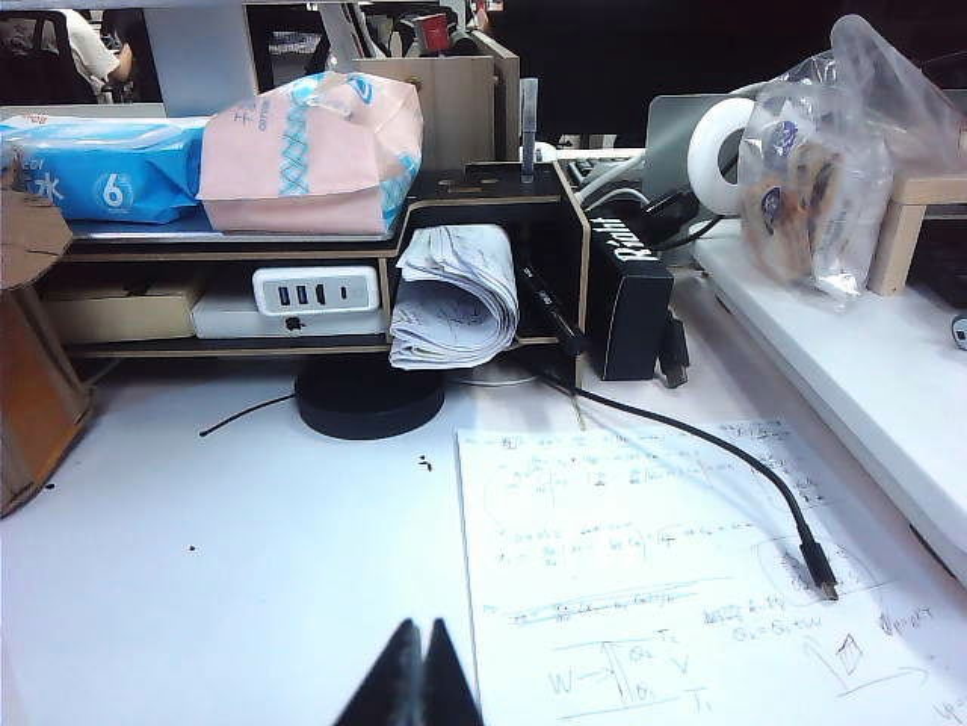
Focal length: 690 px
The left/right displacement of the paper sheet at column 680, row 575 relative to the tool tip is ten centimetres right.
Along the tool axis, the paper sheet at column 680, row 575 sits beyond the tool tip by seventeen centimetres.
